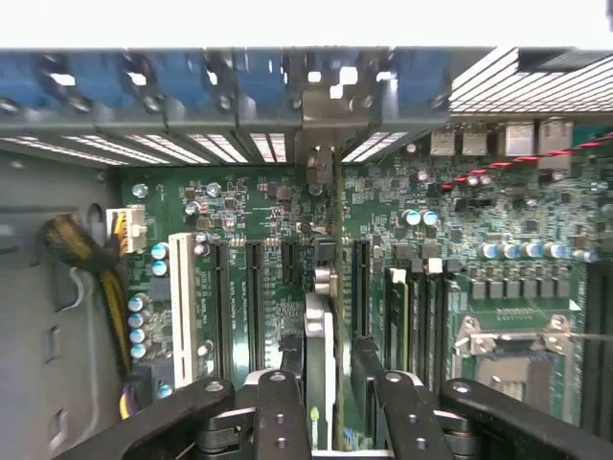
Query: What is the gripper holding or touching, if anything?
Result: A thin card with a metal bracket
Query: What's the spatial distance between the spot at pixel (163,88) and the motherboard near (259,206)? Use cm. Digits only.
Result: 12.2
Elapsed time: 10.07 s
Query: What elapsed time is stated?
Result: 10.07 s
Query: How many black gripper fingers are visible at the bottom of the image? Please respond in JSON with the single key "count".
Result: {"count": 2}
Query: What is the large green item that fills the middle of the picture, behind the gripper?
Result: A computer motherboard
